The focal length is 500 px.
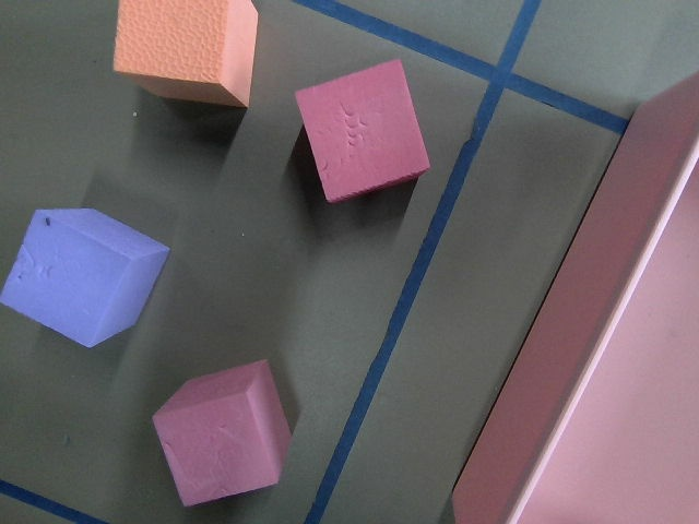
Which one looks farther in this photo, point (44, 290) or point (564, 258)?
point (564, 258)

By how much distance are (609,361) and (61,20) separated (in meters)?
0.427

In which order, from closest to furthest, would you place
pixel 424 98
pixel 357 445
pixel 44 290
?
pixel 44 290
pixel 424 98
pixel 357 445

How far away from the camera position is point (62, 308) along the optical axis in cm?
28.7

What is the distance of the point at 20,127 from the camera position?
0.336 m

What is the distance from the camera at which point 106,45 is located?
32.9 centimetres

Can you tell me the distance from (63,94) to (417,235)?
0.826 ft

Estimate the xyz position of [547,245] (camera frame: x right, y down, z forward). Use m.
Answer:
(0.130, -0.010, 0.333)

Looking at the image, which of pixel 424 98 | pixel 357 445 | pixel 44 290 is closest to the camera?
pixel 44 290

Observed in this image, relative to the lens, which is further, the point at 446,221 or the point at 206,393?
the point at 446,221

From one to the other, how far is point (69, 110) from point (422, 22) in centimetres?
23.8

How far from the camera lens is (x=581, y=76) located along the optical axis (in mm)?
321

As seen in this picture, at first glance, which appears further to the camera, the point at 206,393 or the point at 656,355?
the point at 656,355

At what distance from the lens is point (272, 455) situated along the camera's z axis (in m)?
0.296

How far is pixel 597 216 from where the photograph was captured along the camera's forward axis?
30.7 cm

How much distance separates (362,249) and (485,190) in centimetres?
9.0

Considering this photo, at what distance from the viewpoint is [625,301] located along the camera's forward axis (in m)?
0.234

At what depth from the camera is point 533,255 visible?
1.095 ft

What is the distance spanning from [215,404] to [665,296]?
29.5 centimetres

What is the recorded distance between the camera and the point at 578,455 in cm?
34.6

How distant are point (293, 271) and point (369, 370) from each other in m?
0.086

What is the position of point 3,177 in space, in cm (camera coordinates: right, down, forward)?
(-23.4, -5.6, 34.0)

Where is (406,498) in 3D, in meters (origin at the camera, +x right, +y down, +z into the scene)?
(0.039, 0.167, 0.354)
